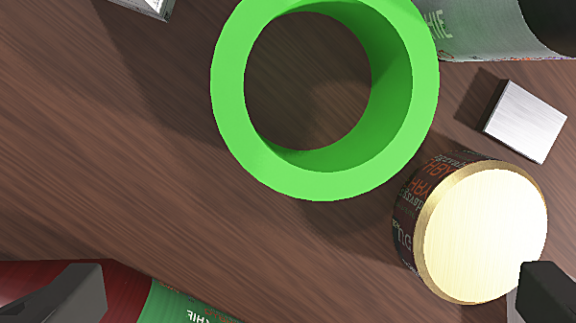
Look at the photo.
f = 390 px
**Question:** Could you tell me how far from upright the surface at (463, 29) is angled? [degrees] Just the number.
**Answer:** 0

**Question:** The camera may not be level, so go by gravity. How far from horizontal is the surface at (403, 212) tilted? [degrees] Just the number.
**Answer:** 90

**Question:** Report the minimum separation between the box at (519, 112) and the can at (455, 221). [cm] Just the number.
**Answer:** 1

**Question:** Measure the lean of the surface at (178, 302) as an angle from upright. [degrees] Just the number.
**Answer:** 1

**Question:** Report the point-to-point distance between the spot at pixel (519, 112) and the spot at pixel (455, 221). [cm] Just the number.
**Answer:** 8

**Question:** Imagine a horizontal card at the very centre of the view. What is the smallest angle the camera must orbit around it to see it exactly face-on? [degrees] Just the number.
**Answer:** 17

